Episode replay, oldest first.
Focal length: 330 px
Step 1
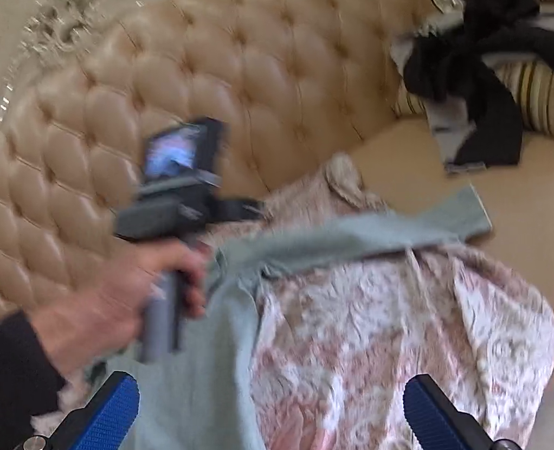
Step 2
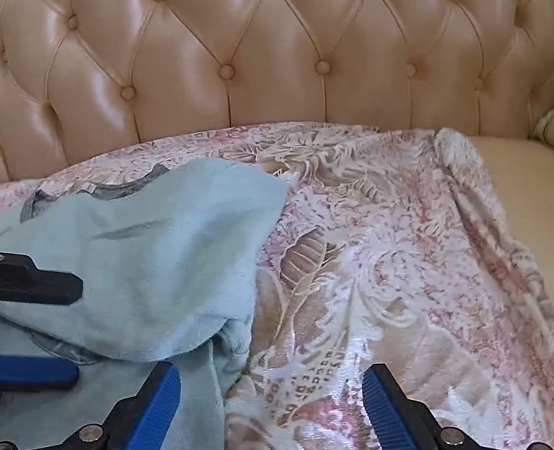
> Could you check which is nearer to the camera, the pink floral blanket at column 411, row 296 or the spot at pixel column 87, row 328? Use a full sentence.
Between the spot at pixel column 87, row 328 and the pink floral blanket at column 411, row 296, the nearer to the camera turns out to be the spot at pixel column 87, row 328.
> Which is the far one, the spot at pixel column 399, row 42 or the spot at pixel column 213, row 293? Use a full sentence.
Out of the spot at pixel column 399, row 42 and the spot at pixel column 213, row 293, the one further from the camera is the spot at pixel column 399, row 42.
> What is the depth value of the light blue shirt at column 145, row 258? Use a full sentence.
Relative to the camera, the light blue shirt at column 145, row 258 sits at a depth of 16.6 centimeters.
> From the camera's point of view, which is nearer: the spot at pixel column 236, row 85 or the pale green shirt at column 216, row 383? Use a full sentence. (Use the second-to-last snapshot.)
Looking at the spot at pixel column 236, row 85 and the pale green shirt at column 216, row 383, the camera sits closer to the pale green shirt at column 216, row 383.
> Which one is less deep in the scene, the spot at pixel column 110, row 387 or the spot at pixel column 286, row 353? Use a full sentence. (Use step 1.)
Of the spot at pixel column 110, row 387 and the spot at pixel column 286, row 353, nearest the camera position is the spot at pixel column 110, row 387.
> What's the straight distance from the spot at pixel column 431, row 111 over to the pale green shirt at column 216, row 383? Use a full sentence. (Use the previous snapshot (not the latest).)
In the real scene, the spot at pixel column 431, row 111 and the pale green shirt at column 216, row 383 are separated by 60.6 centimeters, point to point.
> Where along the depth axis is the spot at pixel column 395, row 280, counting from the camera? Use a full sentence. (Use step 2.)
From the lens, the spot at pixel column 395, row 280 is about 18.7 centimeters away.
